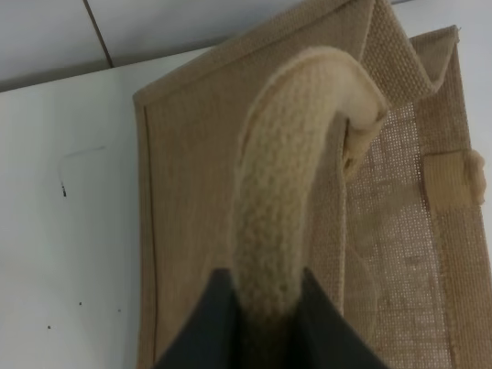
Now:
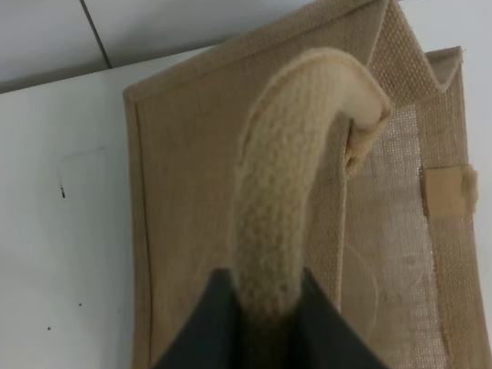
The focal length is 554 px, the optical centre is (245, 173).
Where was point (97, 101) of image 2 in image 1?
[98, 100]
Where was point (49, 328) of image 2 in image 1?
[48, 326]
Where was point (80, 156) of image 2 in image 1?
[80, 155]
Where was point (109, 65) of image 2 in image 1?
[111, 64]
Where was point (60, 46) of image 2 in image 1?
[61, 45]
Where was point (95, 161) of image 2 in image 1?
[96, 160]
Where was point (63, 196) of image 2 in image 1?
[64, 195]
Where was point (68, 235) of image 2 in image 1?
[68, 235]
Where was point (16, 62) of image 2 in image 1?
[17, 61]
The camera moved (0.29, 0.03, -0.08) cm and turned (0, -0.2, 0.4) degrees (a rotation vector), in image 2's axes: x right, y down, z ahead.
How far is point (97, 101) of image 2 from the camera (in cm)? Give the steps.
In image 1: (98, 100)
Lens distortion: small
With the camera's turn undone = (98, 100) rotated by (0, 0.2, -0.4) degrees = (100, 101)
Shift in x = 100 - 97 = 3 px, too small to triangulate
Depth ~ 51.5 cm
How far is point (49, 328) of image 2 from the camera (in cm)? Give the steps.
In image 1: (48, 326)
Lens distortion: small
With the camera's turn undone = (48, 326) rotated by (0, 0.2, -0.4) degrees = (51, 327)
Shift in x = 51 - 49 = 2 px, too small to triangulate
Depth ~ 46.9 cm
